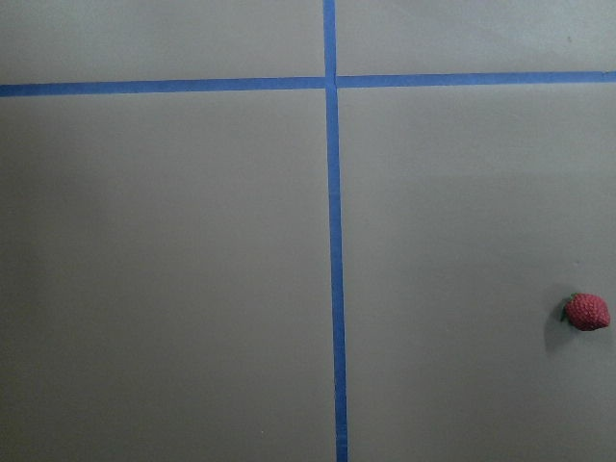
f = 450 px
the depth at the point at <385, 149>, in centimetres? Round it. 37 centimetres
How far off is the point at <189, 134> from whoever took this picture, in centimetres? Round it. 37 centimetres
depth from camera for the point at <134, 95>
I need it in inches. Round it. 15 inches
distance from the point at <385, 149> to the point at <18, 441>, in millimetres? 392 millimetres
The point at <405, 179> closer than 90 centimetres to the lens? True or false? true
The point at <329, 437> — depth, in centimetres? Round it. 38 centimetres
